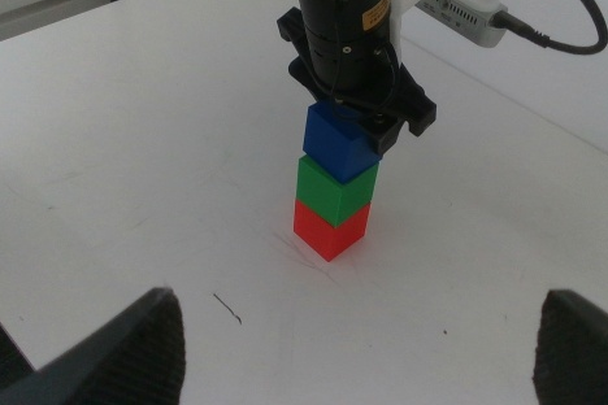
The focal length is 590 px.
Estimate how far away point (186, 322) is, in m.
0.51
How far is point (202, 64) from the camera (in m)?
0.75
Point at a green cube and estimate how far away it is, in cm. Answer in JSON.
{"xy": [334, 197], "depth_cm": 49.5}
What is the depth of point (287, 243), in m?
0.57
